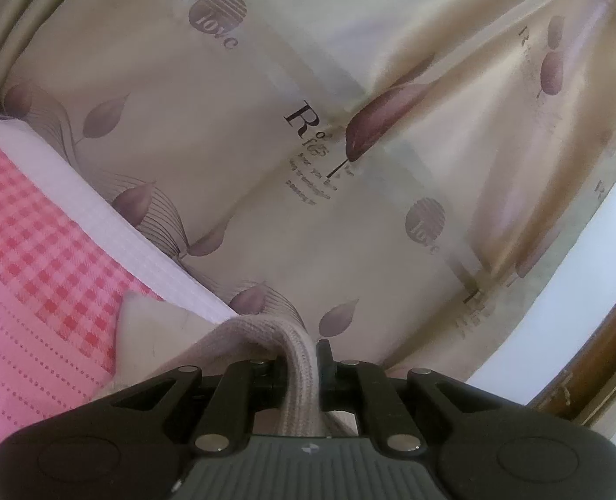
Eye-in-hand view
### So is the curtain at pixel x=269, y=162 further from the camera than 30 cm, would you say?
yes

### what depth is the point at x=438, y=324 at
[cm]
58

### Which is farther out, the point at x=246, y=171 or the point at x=245, y=403?
point at x=246, y=171

### which is nearer, the point at x=476, y=243 or the point at x=275, y=168
point at x=275, y=168

